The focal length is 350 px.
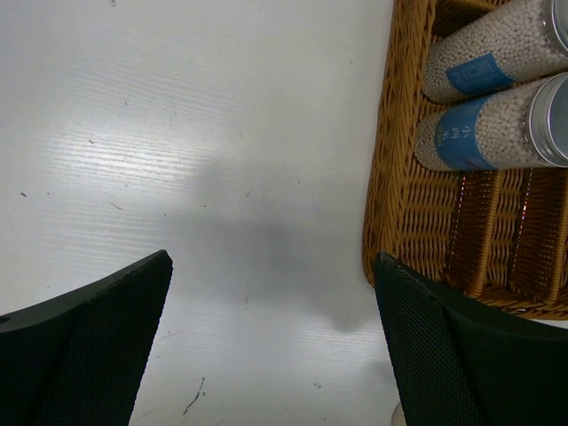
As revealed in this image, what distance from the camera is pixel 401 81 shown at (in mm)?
303

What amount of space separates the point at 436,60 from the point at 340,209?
0.160 metres

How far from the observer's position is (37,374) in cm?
7.0

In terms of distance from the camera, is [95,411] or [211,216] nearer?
[95,411]

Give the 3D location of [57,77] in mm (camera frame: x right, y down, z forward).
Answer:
(-184, -112, 280)

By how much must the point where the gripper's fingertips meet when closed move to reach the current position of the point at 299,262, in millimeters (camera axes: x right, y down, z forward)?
(21, 28, 193)

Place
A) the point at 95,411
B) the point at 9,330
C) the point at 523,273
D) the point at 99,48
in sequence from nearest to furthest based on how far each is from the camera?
the point at 9,330
the point at 95,411
the point at 99,48
the point at 523,273

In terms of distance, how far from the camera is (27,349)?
0.220 feet

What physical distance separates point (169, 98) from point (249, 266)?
0.547 ft

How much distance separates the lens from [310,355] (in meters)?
0.356

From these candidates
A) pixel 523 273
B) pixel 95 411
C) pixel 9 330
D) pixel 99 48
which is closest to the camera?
pixel 9 330

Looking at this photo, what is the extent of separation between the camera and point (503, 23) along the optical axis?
24.4cm

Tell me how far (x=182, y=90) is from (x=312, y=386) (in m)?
0.316

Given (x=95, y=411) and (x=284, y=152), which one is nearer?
(x=95, y=411)

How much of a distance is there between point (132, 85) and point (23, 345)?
27.5 centimetres

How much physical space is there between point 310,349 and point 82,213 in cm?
24.9

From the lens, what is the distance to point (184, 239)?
0.316m

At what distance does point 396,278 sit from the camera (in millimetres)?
115

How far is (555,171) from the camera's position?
1.144ft

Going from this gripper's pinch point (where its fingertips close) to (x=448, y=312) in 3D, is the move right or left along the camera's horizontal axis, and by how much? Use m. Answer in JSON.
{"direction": "right", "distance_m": 0.045}

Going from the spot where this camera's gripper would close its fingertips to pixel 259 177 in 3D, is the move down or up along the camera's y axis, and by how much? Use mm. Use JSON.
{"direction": "up", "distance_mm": 53}

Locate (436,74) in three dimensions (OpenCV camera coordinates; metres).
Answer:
(0.139, -0.130, 0.315)

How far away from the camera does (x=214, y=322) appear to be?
13.00 inches

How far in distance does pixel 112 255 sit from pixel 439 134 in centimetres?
30.5

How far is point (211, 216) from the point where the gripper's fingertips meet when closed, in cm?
18.1

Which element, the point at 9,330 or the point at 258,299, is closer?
the point at 9,330

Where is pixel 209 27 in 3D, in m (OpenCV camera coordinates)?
(-0.065, -0.164, 0.302)
